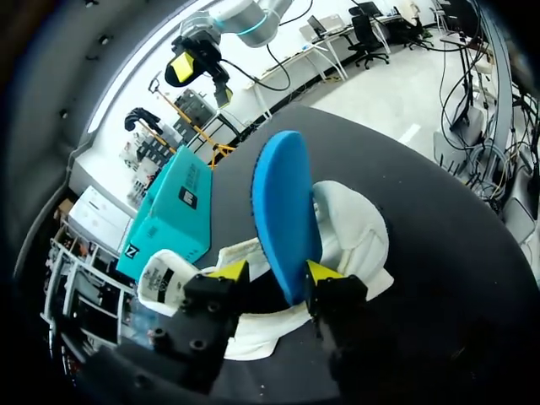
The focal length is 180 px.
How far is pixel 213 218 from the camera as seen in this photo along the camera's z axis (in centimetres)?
43.8

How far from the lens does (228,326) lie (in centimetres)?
6.1

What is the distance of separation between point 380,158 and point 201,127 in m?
2.61

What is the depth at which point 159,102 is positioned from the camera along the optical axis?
7.216ft

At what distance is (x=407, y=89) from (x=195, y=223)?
226.1cm

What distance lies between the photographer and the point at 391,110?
4.172 ft

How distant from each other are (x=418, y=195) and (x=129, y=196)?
3.96m

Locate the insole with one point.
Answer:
[286, 212]

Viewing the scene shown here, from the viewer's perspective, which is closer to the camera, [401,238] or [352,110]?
[401,238]

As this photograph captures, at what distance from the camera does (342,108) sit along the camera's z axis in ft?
5.83

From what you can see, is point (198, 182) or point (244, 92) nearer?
point (198, 182)

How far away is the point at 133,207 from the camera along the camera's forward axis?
271.6cm

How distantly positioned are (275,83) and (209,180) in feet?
9.06

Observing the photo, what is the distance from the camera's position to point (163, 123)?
214.8 centimetres

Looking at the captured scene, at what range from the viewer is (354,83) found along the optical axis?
195.9 centimetres

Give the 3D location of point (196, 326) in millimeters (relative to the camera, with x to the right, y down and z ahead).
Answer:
(-31, 52, 53)

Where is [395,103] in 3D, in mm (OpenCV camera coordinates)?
(1217, -956, 1287)

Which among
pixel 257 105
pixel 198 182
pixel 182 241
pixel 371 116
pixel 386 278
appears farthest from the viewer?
pixel 257 105
